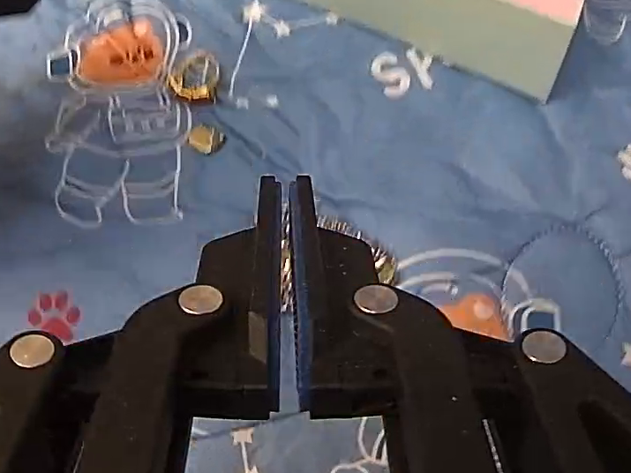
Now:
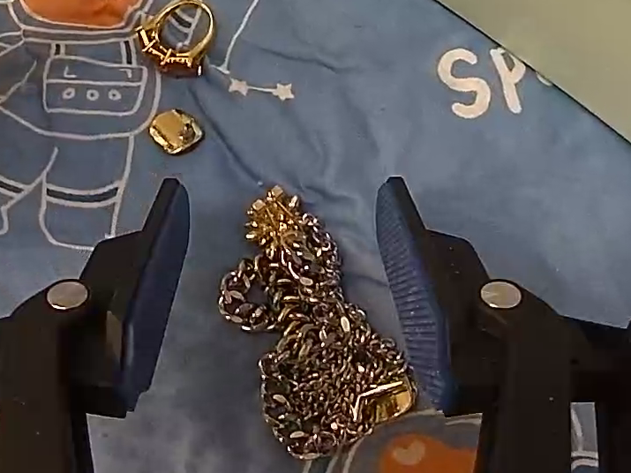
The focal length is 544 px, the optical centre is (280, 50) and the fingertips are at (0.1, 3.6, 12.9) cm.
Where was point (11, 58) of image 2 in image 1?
[81, 113]
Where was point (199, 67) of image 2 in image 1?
[214, 96]
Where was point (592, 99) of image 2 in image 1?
[483, 68]
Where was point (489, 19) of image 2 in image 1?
[402, 31]
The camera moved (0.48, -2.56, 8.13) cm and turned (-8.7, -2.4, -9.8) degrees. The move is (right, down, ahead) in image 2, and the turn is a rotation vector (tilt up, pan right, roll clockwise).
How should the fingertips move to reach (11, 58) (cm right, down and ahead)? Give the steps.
In image 1: (81, 113)
Lens distortion: too large to triangulate
Depth by eye ~ 16.2 cm
Right of the camera ~ -8.7 cm
Down from the camera ~ 0.3 cm
Offset = (right, down, depth) - fingertips = (-8.7, 0.3, 16.2) - (0.1, 3.6, 12.9) = (-8.8, -3.3, 3.3) cm
Between the fingers? no
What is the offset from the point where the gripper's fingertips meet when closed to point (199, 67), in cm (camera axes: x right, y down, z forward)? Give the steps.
In image 1: (214, 96)
Lens distortion: small
Corrected for the turn = (214, 96) rotated by (8.7, 2.4, 9.8) degrees = (237, 4)
Parallax in y = 4 - 67 = -63 px
Pixels from centre = 4 - 50 = -46 px
Depth = (focal length * move down - pixels from centre * move ahead) / parallax = (544 * (-2.56) - (-46) * 8.13) / (-63) = (-1392.64 - (-373.98)) / (-63) = -1018.66 / (-63) = 16.2 cm
Right of the camera = (x - centre x) * depth / focal length = (199 - 280) * 16.2 / 544 = -2.4 cm
Down from the camera = (y - centre y) * depth / focal length = (67 - 50) * 16.2 / 544 = 0.5 cm
Offset = (right, down, depth) - fingertips = (-2.4, 0.5, 16.2) - (0.1, 3.6, 12.9) = (-2.5, -3.1, 3.3) cm
Between the fingers? no
